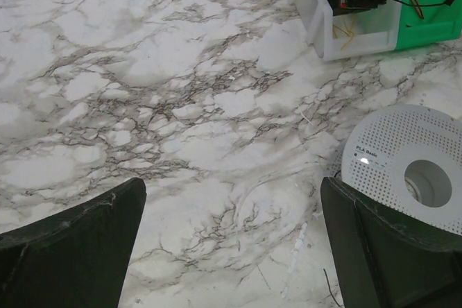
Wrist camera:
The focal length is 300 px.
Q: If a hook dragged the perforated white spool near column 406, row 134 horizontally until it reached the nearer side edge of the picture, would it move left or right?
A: right
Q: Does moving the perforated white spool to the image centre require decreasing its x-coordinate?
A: yes
